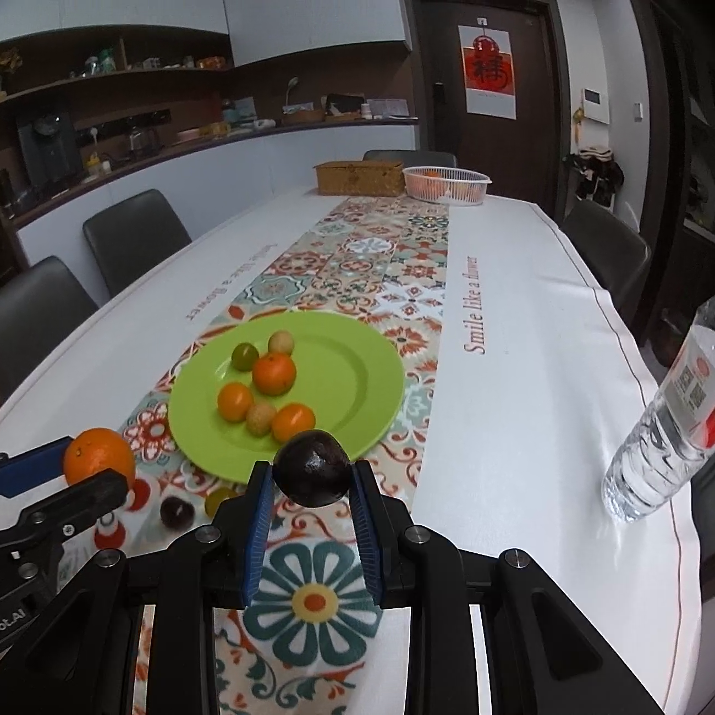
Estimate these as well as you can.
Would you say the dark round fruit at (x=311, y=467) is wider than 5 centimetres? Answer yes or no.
No
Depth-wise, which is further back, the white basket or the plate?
The white basket
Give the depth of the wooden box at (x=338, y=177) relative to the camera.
87.9 centimetres
